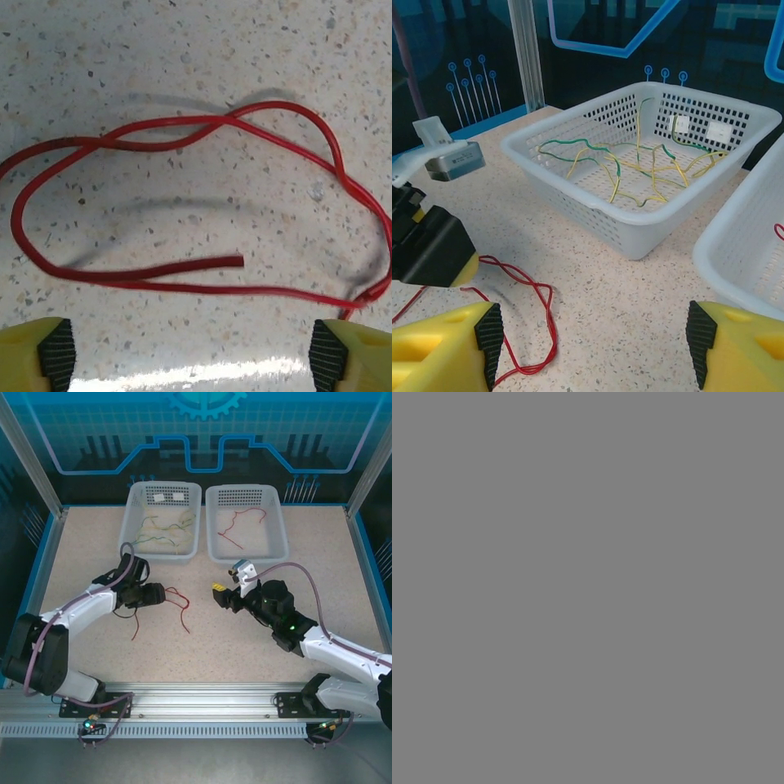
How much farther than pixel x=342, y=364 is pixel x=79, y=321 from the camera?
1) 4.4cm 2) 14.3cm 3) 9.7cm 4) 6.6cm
4
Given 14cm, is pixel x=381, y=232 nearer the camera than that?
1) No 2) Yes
1
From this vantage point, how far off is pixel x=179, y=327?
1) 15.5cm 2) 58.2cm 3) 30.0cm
1
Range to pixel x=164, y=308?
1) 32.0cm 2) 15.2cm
2
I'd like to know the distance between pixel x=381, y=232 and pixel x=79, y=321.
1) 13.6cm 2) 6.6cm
1
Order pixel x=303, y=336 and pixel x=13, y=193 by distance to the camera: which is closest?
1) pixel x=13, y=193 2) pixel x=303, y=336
1
